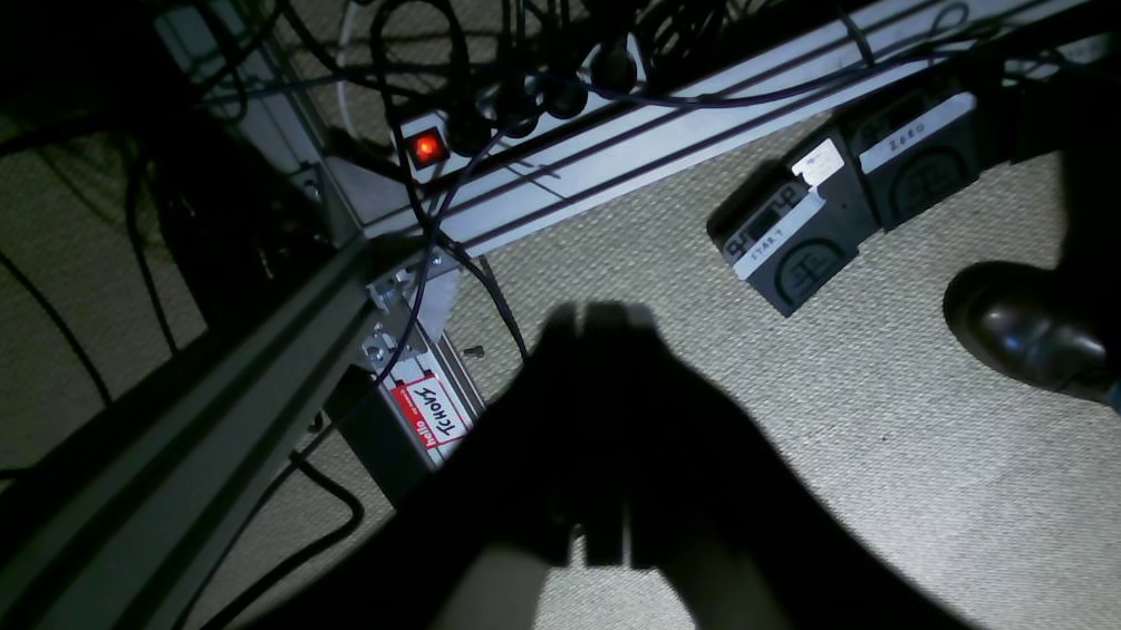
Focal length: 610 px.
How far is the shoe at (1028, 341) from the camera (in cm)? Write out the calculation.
True size ≈ 10.0 cm
Edges: (1018, 380), (1047, 271)
Size in the image = √((1047 − 1018)² + (380 − 271)²) = 113 px
Distance from the camera = focal length × true size ÷ size in the image = 610 × 10.0 ÷ 113 = 54.0 cm
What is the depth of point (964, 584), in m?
0.761
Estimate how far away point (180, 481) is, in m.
0.217
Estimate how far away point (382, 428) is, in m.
0.521
